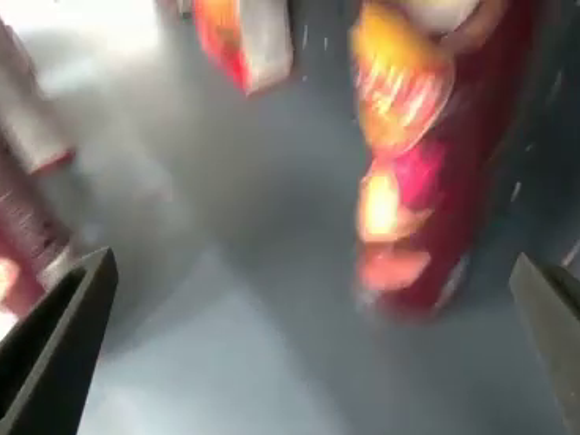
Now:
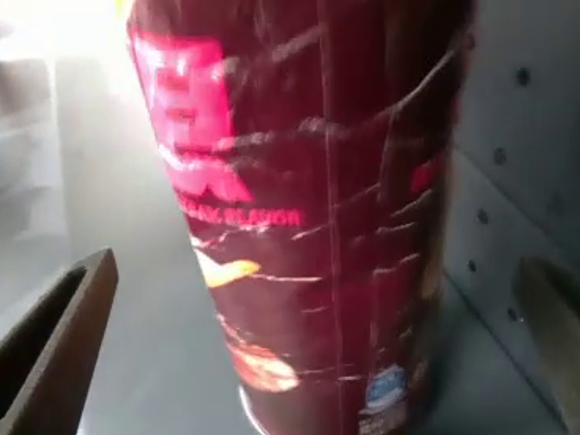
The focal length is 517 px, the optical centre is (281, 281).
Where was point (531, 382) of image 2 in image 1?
[516, 256]
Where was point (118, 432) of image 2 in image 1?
[292, 331]
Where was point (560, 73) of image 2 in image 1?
[522, 104]
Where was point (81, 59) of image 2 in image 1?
[125, 81]
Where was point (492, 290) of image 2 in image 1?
[488, 210]
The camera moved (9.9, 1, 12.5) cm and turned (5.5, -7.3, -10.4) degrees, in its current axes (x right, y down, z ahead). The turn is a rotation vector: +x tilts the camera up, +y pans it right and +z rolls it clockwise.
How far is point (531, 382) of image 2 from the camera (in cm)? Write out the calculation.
Same point in image 1: (516, 256)
Lens distortion: small
With the camera's turn undone = (516, 256) rotated by (-5.5, 7.3, 10.4) degrees = (598, 358)
Disparity in x = 598 - 531 = 67 px
Pixels from centre = 598 - 281 = 317 px
Depth = (focal length · move right - pixels from centre · move ahead) / disparity = (517 · 9.9 - 317 · 12.5) / 67 = (5118.3 - 3962.5) / 67 = 1155.8 / 67 = 17.3 cm
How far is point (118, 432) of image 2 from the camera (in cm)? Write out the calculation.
Same point in image 1: (292, 331)
Lens distortion: small
With the camera's turn undone = (292, 331) rotated by (-5.5, 7.3, 10.4) degrees = (345, 390)
Disparity in x = 345 - 118 = 227 px
Pixels from centre = 345 - 281 = 64 px
Depth = (focal length · move right - pixels from centre · move ahead) / disparity = (517 · 9.9 - 64 · 12.5) / 227 = (5118.3 - 800) / 227 = 4318.3 / 227 = 19.0 cm
